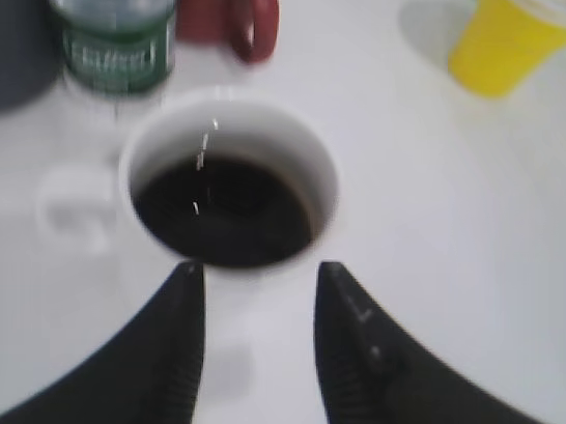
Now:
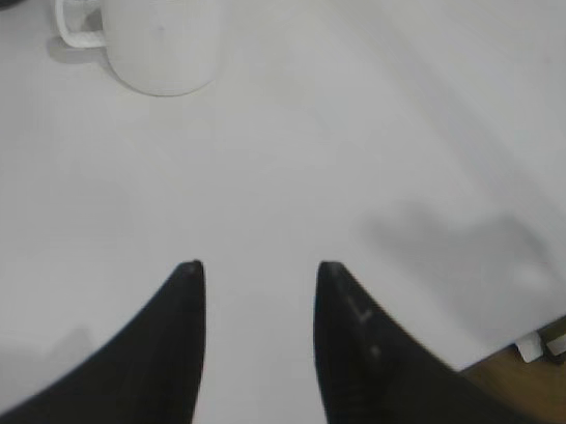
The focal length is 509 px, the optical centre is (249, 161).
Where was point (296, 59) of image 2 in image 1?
[419, 308]
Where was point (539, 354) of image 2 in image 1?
out of view
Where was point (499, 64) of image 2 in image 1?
out of view
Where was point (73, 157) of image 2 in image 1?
out of view
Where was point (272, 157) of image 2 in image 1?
out of view
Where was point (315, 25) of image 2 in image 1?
[457, 237]
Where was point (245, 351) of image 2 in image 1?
out of view
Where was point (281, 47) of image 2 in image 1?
[397, 275]
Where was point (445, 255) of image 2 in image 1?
out of view
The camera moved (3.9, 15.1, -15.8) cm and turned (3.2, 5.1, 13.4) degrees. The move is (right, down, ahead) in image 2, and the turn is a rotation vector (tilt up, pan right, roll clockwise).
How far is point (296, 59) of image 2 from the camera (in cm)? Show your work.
In image 1: (419, 308)
Lens distortion: small
Without the rotation = (419, 308) rotated by (-3.2, -5.1, -13.4) degrees = (405, 296)
Disparity in y = 296 − 59 = 237 px
Pixels from centre = 296 − 161 = 135 px
Depth = (focal length × move down − pixels from centre × move ahead) ÷ disparity = (509 × 15.1 − 135 × (-15.8)) ÷ 237 = (7685.9 − (-2133)) ÷ 237 = 9818.9 ÷ 237 = 41.4 cm
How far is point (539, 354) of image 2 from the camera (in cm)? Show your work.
In image 1: out of view, so can't triangulate
Depth ≈ 28.5 cm
